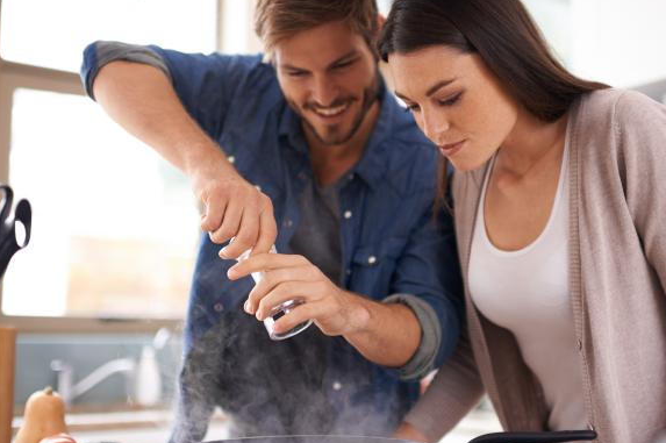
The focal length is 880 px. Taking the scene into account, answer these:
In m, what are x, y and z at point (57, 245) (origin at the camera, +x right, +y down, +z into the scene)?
(-0.99, 0.09, 3.20)

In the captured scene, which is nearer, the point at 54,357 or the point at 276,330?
the point at 276,330

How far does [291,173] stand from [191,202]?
210cm

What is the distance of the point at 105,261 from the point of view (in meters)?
3.30

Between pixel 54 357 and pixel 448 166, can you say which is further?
pixel 54 357

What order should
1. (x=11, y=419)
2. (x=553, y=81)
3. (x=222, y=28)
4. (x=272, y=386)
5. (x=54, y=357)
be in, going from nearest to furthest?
1. (x=11, y=419)
2. (x=553, y=81)
3. (x=272, y=386)
4. (x=54, y=357)
5. (x=222, y=28)

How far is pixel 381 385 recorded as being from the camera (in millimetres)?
1429

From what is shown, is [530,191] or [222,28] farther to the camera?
[222,28]

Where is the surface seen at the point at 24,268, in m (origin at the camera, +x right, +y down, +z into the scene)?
(-1.08, 0.16, 3.12)

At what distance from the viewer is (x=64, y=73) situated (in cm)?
321

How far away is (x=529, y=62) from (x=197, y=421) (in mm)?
815

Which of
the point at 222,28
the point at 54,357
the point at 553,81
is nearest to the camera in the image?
the point at 553,81

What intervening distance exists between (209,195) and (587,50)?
184 centimetres

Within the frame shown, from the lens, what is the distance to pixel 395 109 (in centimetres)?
155

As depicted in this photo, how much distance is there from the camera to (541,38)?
1.23 metres

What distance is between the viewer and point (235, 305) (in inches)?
57.3

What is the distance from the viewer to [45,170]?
10.5ft

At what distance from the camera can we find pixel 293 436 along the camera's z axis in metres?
1.13

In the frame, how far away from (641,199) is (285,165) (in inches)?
24.2

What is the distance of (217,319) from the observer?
58.1 inches

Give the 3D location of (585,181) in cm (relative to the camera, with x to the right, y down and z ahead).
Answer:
(34, -5, 117)

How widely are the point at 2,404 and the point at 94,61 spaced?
2.64 ft

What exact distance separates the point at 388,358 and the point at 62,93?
231cm
